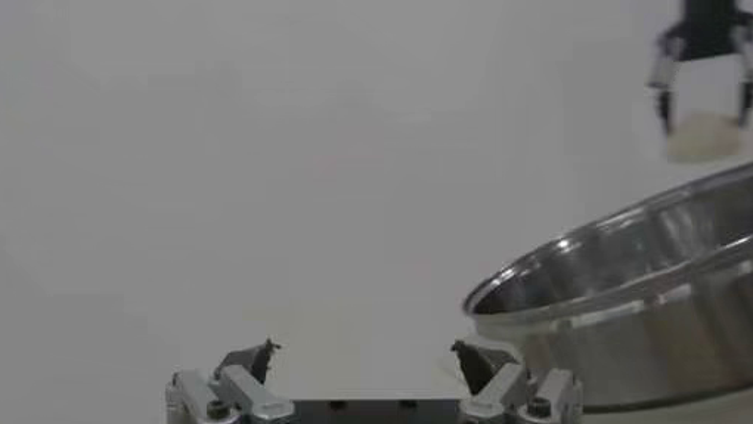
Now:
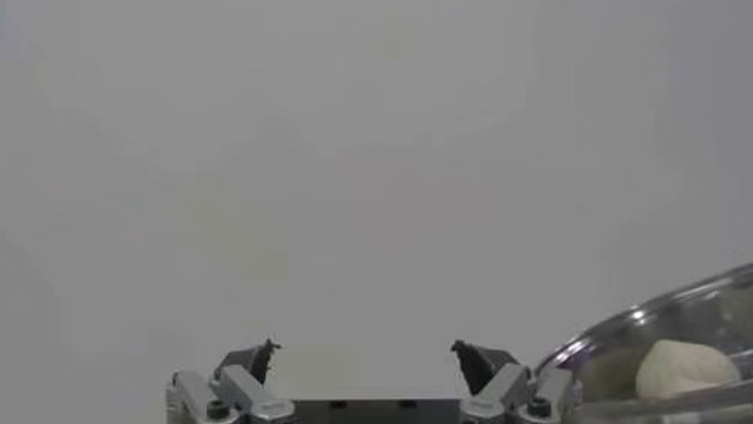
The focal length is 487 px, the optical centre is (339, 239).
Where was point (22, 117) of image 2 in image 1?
out of view
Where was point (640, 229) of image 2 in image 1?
[572, 168]
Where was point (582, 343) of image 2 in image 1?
[513, 270]
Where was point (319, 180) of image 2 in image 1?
[265, 121]
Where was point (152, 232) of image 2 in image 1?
[94, 176]
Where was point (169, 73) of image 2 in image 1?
[102, 7]
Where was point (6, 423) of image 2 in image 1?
out of view
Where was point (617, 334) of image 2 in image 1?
[545, 261]
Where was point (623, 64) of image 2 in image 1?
[562, 6]
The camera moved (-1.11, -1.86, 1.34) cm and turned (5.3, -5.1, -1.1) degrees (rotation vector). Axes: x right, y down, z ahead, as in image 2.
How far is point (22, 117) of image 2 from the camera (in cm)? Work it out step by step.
Match in image 1: out of view, so can't triangulate
Depth ~ 64.6 cm
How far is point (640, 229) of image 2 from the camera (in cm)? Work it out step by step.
Match in image 1: (572, 168)
Lens distortion: small
Corrected for the turn = (572, 168) rotated by (-5.3, 5.1, 1.1) degrees = (626, 216)
Disparity in x = 626 - 640 = -14 px
Pixels from centre = 626 - 339 = 287 px
Depth = (focal length * move right - pixels from centre * move ahead) / disparity = (487 * (-1.11) - 287 * 1.34) / (-14) = (-540.57 - 384.58) / (-14) = -925.15 / (-14) = 66.1 cm
